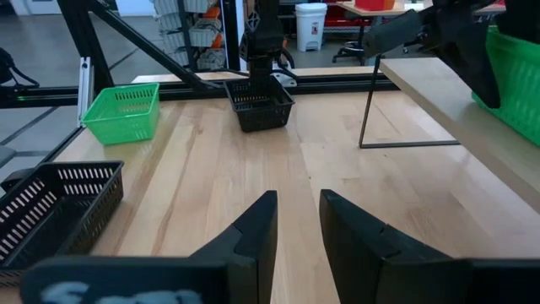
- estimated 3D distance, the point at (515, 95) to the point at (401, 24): 0.105 metres
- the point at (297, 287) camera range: 0.267 metres
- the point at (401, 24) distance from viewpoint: 0.202 metres
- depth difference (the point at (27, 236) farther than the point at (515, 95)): 0.112 metres
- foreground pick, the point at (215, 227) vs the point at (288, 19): The point at (215, 227)
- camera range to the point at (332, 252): 0.088 metres
